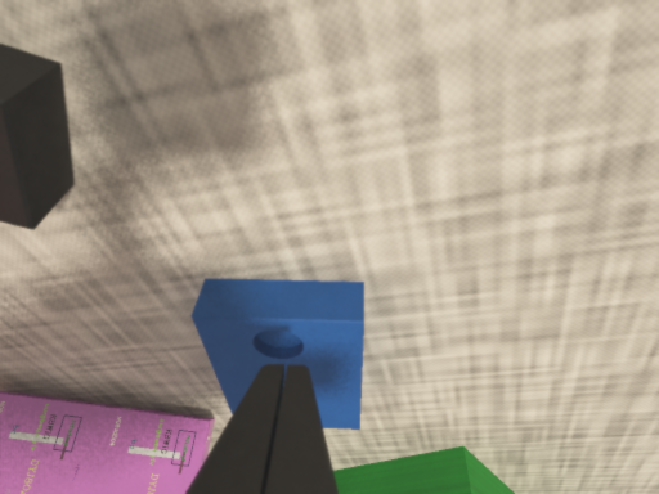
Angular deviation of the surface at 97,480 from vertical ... 26°
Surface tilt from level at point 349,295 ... 90°
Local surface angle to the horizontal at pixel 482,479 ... 90°
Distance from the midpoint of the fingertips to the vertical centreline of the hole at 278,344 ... 2.1 centimetres
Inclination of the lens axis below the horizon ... 47°
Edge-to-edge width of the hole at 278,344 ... 1.7 centimetres
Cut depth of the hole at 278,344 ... 0.4 centimetres
